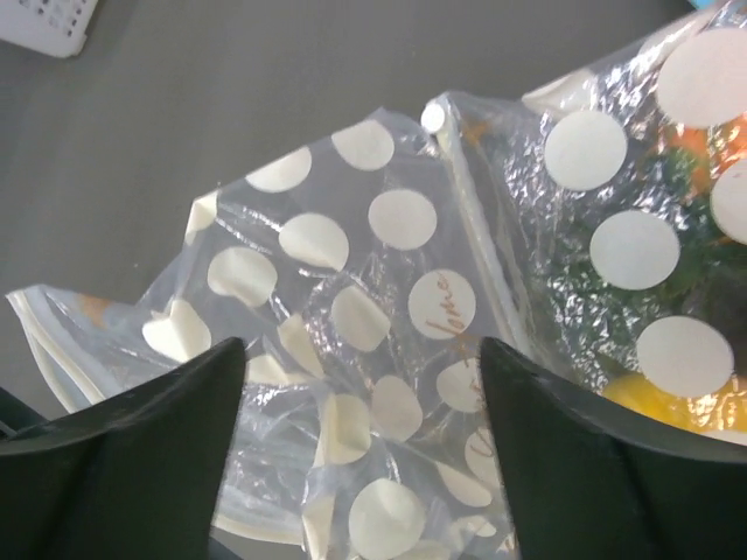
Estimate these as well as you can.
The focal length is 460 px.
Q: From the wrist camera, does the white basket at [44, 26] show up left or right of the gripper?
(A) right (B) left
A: B
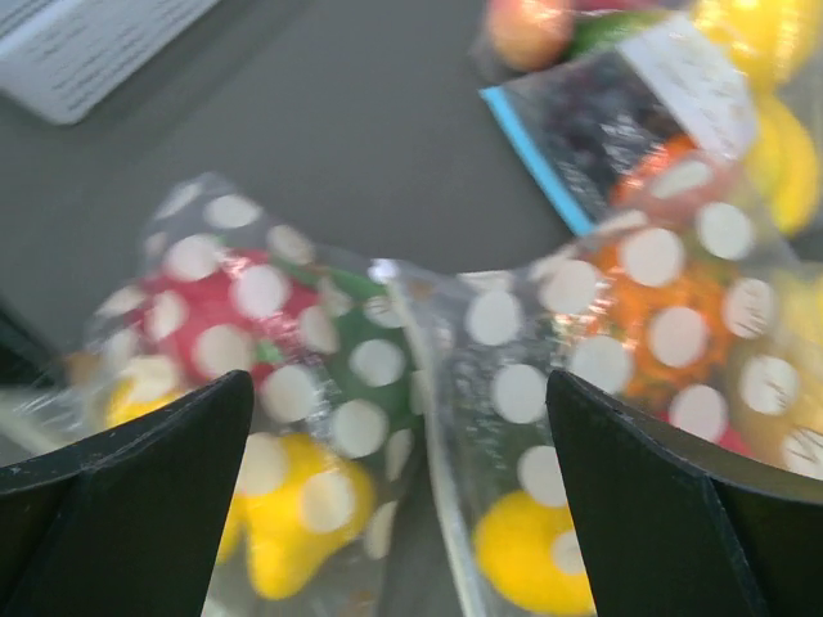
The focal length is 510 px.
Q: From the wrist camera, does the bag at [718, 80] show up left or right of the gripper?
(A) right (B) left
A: A
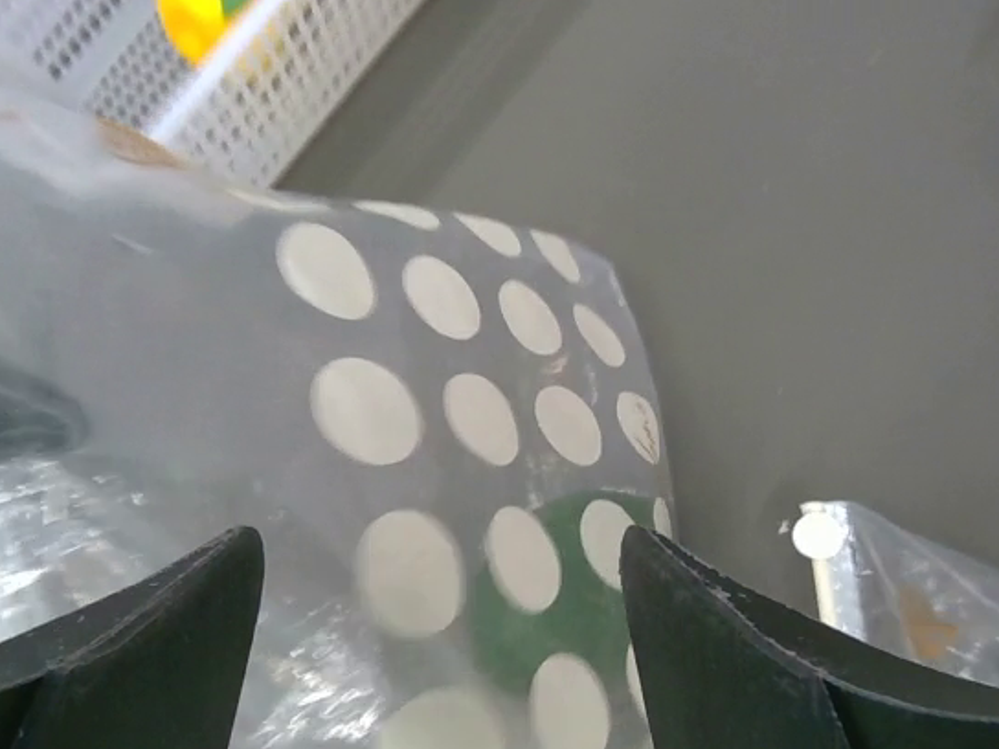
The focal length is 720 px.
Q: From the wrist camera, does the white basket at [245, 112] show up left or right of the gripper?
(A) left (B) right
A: A
